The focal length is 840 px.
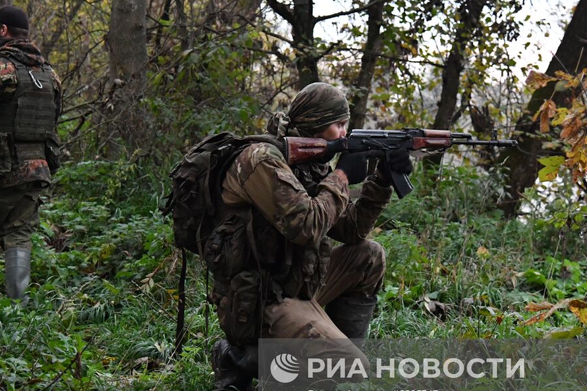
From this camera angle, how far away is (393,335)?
481cm

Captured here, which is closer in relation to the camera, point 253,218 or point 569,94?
point 253,218

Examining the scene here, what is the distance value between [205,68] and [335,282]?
4.13 m

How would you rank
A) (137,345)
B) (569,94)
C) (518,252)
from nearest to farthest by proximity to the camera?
(137,345)
(518,252)
(569,94)

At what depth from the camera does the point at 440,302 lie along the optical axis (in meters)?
5.51

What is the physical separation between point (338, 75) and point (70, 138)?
3.04 meters

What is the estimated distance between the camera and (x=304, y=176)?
4181mm

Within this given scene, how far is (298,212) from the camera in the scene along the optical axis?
3767mm

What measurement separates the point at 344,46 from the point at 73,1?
3.25m

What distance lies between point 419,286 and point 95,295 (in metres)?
2.18

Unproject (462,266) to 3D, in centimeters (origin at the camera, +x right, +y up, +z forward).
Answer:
(117, -50, 588)

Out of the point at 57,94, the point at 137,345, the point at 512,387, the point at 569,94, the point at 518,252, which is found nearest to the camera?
the point at 512,387

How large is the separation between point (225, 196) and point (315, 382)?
0.96m

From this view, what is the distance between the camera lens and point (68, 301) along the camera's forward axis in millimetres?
5153

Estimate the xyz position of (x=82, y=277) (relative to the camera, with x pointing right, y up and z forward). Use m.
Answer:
(-1.53, -0.59, 6.01)

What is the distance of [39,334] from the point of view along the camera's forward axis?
434 centimetres

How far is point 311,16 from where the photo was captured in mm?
8797

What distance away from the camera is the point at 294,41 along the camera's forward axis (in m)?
8.71

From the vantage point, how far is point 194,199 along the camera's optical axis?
158 inches

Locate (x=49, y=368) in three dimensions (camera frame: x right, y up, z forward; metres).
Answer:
(-1.14, -0.81, 3.88)

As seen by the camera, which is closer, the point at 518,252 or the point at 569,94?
the point at 518,252

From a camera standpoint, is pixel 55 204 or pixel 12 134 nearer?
pixel 12 134

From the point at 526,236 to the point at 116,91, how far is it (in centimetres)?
401
